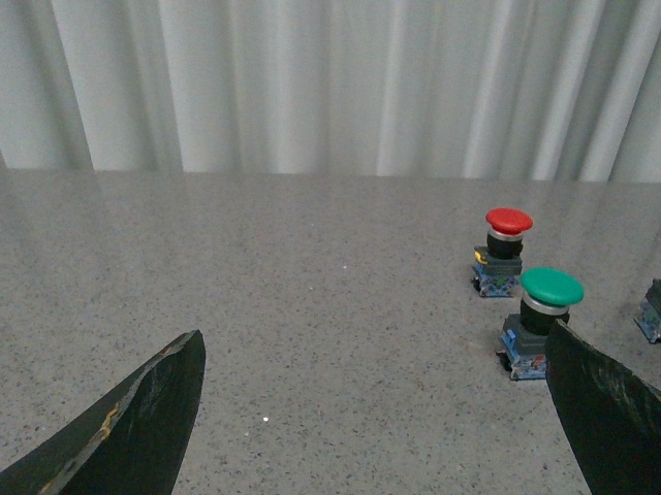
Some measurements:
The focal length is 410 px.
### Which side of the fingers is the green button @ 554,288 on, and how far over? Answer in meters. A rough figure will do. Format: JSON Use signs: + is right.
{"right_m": 0.13}

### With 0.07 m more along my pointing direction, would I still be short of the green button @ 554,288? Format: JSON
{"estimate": true}

